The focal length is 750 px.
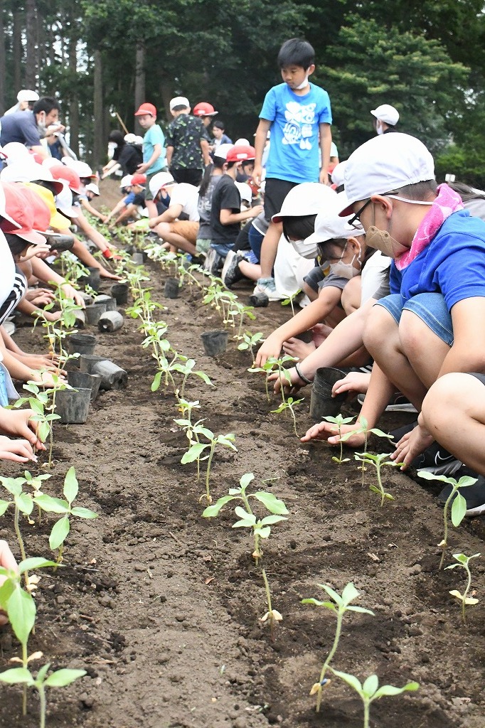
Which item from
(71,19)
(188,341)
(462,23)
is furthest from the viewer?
(71,19)

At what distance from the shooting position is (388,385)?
284 cm

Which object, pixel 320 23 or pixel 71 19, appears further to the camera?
pixel 71 19

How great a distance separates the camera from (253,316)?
4.37 m

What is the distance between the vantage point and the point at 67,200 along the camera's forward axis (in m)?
6.11

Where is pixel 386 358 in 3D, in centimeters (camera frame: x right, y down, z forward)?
(51, -2, 267)

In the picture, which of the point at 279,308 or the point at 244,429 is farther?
the point at 279,308

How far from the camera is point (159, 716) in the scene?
1.54 metres

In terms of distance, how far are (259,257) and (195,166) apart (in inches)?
158

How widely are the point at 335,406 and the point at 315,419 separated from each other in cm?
13

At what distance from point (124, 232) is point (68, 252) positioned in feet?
15.0

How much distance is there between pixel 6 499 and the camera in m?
2.45

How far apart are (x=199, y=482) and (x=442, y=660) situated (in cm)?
114

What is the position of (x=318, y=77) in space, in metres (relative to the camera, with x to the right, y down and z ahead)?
(2.25, -8.41, 22.17)

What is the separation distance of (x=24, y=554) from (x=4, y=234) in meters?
1.70

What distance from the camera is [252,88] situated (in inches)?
912

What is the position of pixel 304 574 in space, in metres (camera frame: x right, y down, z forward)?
(0.17, 0.59, 2.10)

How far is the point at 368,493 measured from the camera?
2588mm

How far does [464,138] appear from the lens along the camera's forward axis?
23109 mm

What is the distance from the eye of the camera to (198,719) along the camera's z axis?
1542mm

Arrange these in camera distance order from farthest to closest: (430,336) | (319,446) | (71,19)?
(71,19)
(319,446)
(430,336)

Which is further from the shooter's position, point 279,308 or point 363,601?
point 279,308

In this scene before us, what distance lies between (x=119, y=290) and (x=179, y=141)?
451 cm
